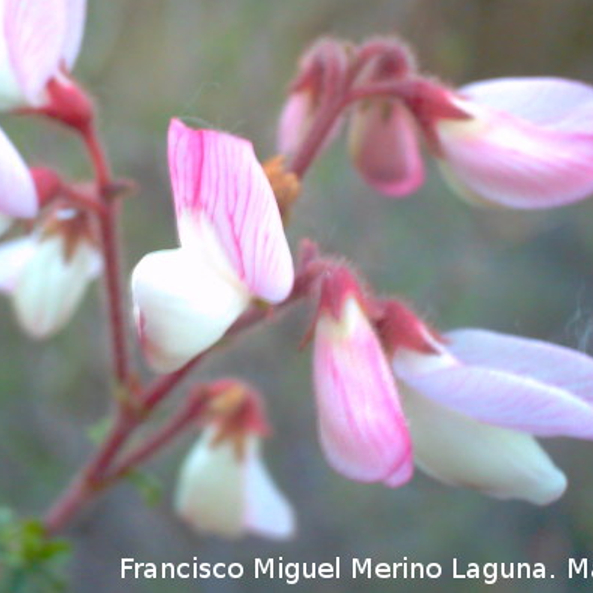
Looking at this photo, would you say point (215,476) is nearer to the camera than point (548,418)?
no
0.039 metres — is the pink striped petal @ (530,388) closer than that to the camera?
no
What is the true 3D distance from the pink striped petal @ (530,388) to the reddish stem @ (108,257)?
about 0.032 metres
Depth of the reddish stem @ (108,257) from the viewer?
about 0.098 metres
distance from camera to point (167,358)?
about 0.078 metres
What depth would a depth sensor at the camera report for point (29,23)?
about 0.090 metres
